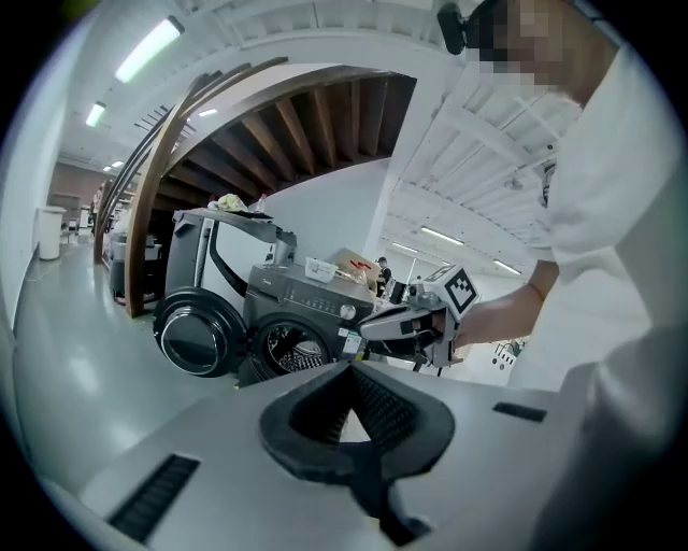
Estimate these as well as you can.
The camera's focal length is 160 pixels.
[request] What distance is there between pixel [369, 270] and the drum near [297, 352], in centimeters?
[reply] Around 99.1 cm
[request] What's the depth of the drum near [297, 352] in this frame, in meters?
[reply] Around 1.140 m
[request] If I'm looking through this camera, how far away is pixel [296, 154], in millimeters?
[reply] Around 1468 mm
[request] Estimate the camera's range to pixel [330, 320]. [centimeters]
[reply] Around 68.3 cm
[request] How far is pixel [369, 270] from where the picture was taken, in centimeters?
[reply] Around 160.3 cm
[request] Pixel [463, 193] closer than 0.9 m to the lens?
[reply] No
